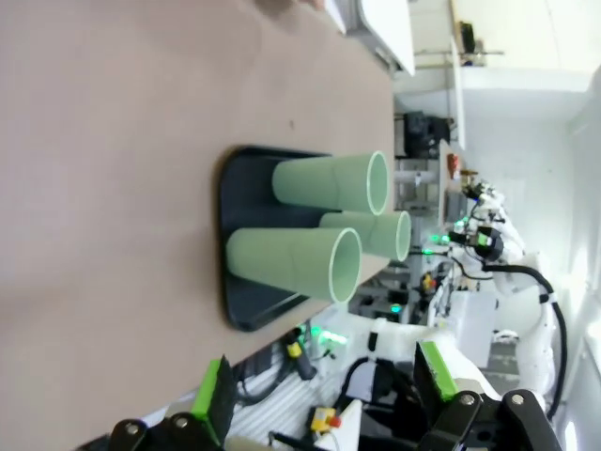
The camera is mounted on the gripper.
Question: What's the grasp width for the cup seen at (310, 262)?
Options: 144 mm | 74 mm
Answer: 74 mm

